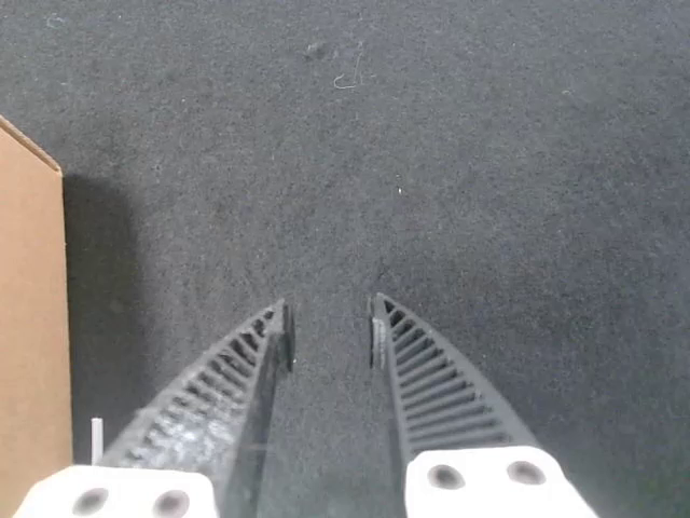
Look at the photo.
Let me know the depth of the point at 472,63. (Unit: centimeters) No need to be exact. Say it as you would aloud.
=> twenty-three centimetres
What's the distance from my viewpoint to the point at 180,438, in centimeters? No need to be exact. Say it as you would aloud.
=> nine centimetres
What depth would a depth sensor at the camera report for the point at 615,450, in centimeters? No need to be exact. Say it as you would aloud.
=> eighteen centimetres
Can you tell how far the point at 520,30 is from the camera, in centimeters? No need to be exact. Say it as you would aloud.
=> twenty-three centimetres
